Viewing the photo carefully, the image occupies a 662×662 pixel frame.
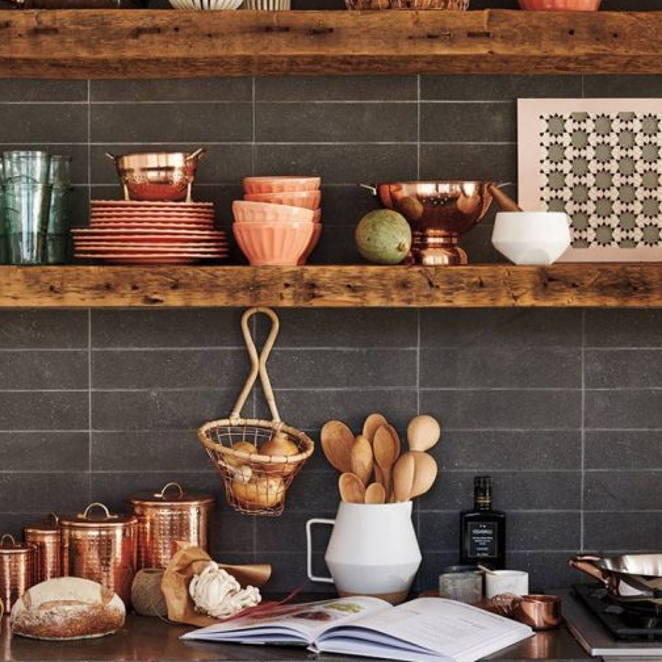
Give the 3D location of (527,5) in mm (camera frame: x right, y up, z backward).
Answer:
(411, 681, -2658)

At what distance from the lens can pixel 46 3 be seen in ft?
8.72

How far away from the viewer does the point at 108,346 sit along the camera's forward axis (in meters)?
2.98

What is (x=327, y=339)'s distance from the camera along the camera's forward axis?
9.73 feet

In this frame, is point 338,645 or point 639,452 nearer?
point 338,645

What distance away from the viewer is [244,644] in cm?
249

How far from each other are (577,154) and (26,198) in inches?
49.0

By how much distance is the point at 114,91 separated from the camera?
117 inches

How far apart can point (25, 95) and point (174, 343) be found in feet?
2.21

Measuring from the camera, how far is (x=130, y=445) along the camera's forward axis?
2.97m

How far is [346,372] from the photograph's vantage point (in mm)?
2966

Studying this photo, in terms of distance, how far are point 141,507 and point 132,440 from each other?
0.19 metres

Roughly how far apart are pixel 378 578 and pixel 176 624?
0.44 meters

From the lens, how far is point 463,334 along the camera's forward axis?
9.72 feet

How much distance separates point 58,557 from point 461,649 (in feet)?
3.20

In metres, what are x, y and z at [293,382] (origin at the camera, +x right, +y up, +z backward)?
(-0.09, -0.12, -2.97)

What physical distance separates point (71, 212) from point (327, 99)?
64cm

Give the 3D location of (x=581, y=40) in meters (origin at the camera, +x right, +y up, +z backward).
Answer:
(0.51, 0.59, -2.59)

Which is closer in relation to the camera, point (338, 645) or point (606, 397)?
point (338, 645)

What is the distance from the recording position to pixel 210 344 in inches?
117
